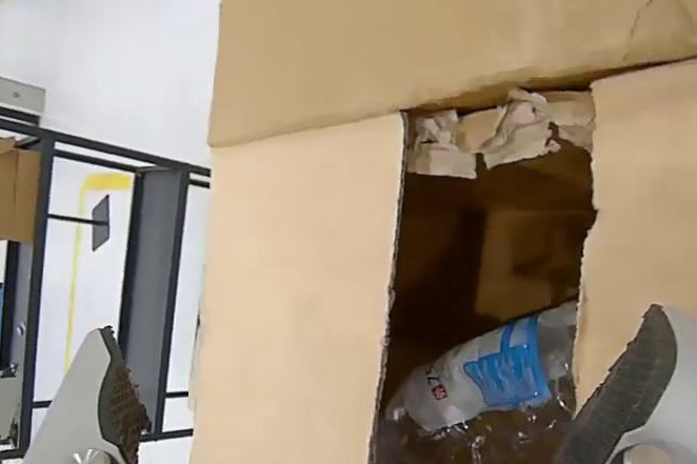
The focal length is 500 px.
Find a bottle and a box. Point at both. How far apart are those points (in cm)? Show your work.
Bottle: pixel (434, 431), depth ≈ 29.1 cm
Box: pixel (3, 174), depth ≈ 104.7 cm
Offset across the image ≈ 87.3 cm
Depth offset = 104.7 - 29.1 = 75.6 cm
Total distance = √(offset across the image² + depth offset²) = √(87.3² + 75.6²) = 115.5 cm
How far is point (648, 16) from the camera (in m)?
0.104
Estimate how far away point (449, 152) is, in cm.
14.6
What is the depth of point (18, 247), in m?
1.168
